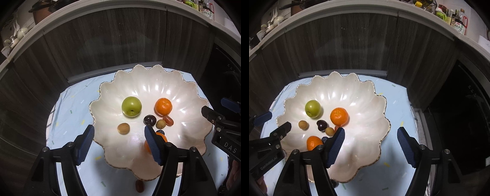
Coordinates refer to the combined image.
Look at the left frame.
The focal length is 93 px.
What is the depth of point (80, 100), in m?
0.29
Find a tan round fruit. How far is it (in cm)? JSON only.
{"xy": [161, 123], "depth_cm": 19.3}
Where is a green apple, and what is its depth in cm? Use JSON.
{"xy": [131, 106], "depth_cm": 20.5}
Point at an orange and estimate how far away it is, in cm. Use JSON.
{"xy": [163, 106], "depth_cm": 20.2}
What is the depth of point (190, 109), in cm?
19.9
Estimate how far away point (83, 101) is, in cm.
28.9
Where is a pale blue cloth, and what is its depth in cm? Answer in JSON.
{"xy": [72, 109], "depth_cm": 27.5}
